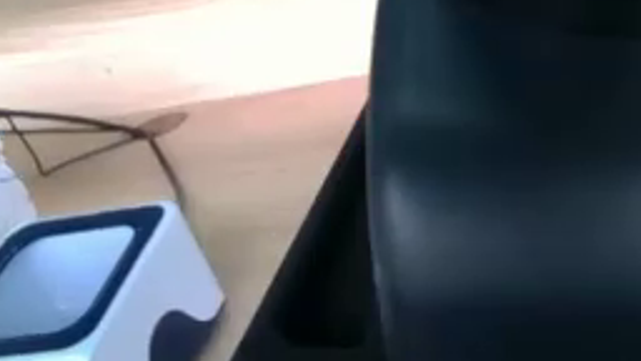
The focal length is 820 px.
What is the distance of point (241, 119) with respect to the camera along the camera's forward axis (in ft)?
2.263

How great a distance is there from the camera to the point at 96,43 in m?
0.761

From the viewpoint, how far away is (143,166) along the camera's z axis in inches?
26.41

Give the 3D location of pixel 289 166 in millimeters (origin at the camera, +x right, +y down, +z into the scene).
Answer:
(-19, -10, 588)

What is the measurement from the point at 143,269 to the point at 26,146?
1.294 feet

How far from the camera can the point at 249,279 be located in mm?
482

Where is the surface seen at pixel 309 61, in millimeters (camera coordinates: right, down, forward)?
(-7, -100, 703)

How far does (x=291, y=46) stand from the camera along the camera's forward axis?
702mm

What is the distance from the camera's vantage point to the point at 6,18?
77.2 cm

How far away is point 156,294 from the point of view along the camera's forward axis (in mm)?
389

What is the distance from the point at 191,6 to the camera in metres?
0.710

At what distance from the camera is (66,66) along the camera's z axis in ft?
2.574

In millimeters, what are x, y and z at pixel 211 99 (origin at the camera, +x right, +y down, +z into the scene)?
(-91, -72, 752)
